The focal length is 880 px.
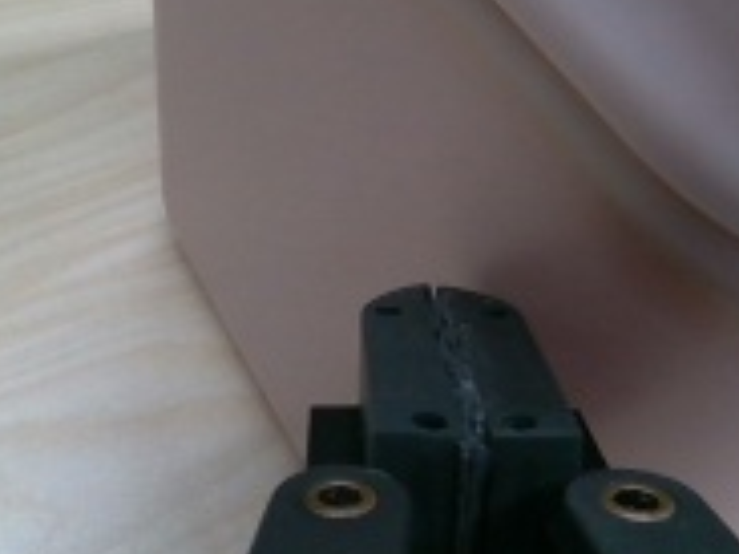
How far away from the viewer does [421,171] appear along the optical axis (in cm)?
10.1

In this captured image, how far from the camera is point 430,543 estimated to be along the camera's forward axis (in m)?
0.081

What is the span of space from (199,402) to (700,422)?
12.9 centimetres

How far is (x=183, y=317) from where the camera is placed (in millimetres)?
209

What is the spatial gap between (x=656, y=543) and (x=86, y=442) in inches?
5.67

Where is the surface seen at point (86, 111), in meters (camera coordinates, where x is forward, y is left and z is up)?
(0.249, 0.080, 0.047)

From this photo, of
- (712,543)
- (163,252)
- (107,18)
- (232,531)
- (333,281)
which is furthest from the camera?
(107,18)

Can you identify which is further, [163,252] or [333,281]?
[163,252]

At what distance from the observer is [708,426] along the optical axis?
0.090m

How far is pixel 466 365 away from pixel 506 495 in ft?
0.050

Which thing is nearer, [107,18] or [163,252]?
[163,252]

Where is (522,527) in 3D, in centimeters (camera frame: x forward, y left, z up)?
(8.0, -1.4, -2.3)

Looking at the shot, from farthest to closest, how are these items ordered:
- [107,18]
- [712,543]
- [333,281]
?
[107,18] > [333,281] > [712,543]

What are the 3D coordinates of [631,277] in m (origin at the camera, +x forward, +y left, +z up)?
(0.082, -0.025, 0.000)

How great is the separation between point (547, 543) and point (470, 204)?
3.7cm

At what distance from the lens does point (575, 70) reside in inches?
2.95

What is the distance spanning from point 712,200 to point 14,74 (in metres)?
0.231

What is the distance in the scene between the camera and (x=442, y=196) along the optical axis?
0.099 metres

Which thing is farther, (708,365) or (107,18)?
(107,18)

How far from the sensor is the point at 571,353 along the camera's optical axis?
0.308 feet

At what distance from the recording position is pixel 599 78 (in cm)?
7.3

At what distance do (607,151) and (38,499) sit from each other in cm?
14.3

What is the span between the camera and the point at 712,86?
0.227 ft
